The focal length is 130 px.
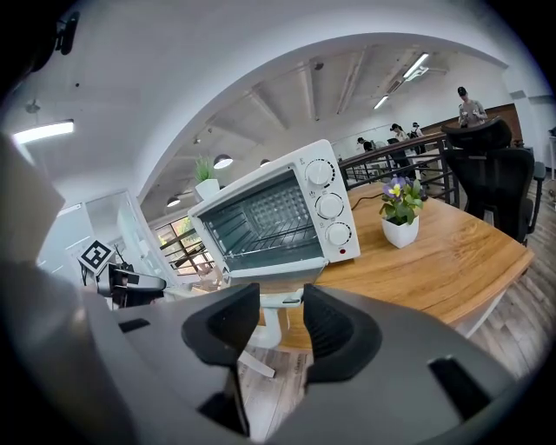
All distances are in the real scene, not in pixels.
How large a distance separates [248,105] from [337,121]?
145.15 inches

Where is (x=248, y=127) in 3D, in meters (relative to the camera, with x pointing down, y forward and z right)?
(-3.191, 3.897, -1.167)

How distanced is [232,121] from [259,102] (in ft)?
3.23

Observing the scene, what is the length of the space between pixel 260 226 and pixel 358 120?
636.4 centimetres

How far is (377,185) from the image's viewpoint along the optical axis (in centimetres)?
77.5

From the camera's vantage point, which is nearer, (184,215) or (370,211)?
(370,211)

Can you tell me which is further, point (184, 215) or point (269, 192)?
point (184, 215)

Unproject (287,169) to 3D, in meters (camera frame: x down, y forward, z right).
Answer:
(-0.098, 0.247, 0.010)

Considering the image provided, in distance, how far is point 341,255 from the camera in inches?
10.74

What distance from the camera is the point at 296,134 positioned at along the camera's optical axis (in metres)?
5.04

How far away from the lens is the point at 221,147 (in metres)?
4.10

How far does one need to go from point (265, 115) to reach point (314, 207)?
4.83 meters

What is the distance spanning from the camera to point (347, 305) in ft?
0.19

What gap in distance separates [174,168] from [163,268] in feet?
10.43

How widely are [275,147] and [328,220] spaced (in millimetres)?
6099

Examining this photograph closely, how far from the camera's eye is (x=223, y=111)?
2736 millimetres

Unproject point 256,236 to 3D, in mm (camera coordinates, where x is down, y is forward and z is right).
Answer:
(79, 611, -120)

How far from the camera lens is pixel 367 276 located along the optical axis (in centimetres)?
23.1

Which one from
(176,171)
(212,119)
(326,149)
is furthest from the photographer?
(176,171)

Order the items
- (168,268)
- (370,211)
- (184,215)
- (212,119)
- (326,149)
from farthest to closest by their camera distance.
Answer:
(184,215)
(212,119)
(168,268)
(370,211)
(326,149)

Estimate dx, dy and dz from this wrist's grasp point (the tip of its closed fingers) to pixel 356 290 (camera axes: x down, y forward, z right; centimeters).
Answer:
(8.2, 10.7, 14.9)

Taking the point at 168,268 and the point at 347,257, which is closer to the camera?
the point at 347,257

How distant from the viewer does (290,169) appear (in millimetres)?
247

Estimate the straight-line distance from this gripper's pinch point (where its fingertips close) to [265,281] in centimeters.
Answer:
25.3

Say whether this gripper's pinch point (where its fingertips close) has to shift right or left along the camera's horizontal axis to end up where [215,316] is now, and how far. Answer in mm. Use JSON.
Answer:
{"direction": "left", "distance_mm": 26}

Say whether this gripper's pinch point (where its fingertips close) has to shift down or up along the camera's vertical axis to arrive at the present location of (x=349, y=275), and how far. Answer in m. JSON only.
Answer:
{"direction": "down", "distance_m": 0.068}

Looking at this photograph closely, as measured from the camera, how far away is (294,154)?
0.22m
